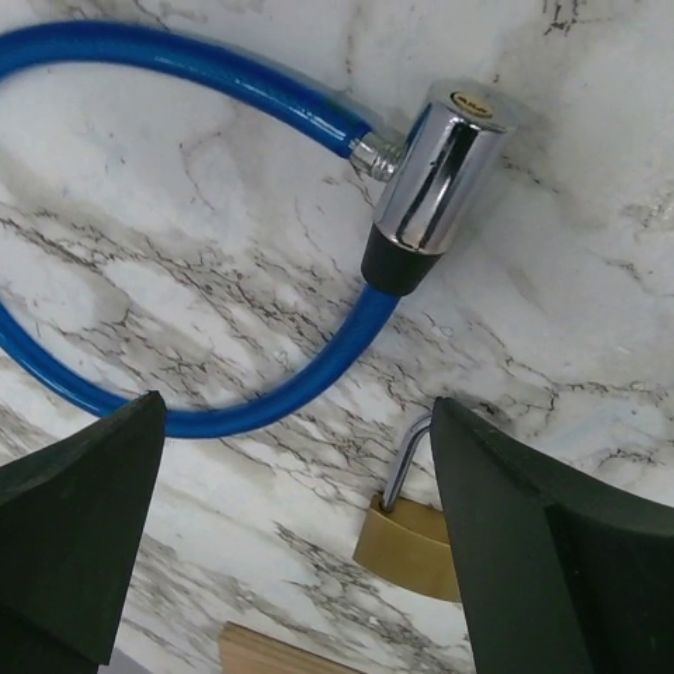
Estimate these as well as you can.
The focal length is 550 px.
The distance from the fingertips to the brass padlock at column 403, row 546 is 5.2 inches.
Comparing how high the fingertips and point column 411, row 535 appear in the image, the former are higher.
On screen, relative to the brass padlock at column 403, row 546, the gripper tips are higher.
